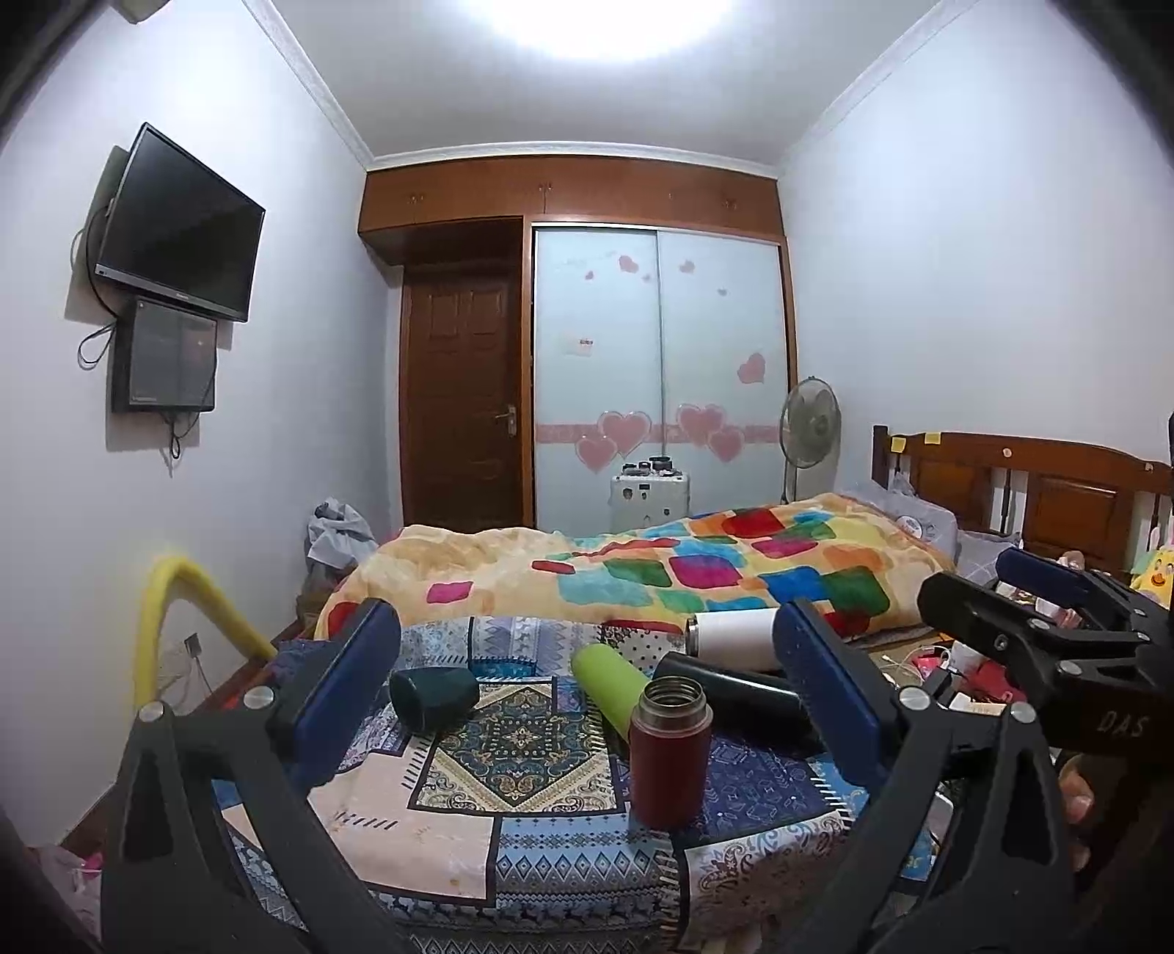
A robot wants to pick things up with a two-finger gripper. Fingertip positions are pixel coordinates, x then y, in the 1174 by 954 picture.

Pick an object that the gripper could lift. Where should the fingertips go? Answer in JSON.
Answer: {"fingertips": [[616, 727], [726, 729]]}

